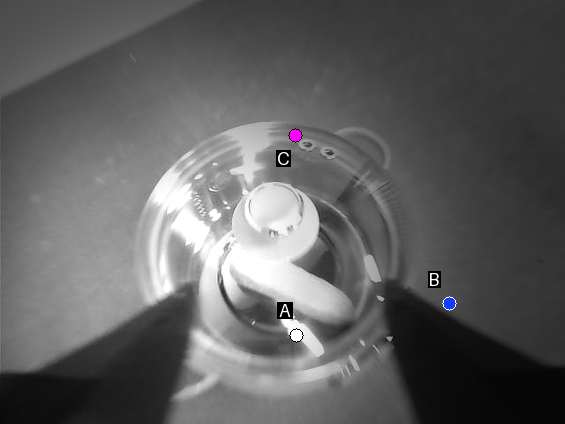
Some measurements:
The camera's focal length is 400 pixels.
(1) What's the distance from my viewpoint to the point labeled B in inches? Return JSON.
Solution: {"estimate_in": 18.2}
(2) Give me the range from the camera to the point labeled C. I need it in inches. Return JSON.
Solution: {"estimate_in": 15.5}
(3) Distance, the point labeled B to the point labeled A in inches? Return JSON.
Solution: {"estimate_in": 7.2}
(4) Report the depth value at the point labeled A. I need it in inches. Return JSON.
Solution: {"estimate_in": 17.1}
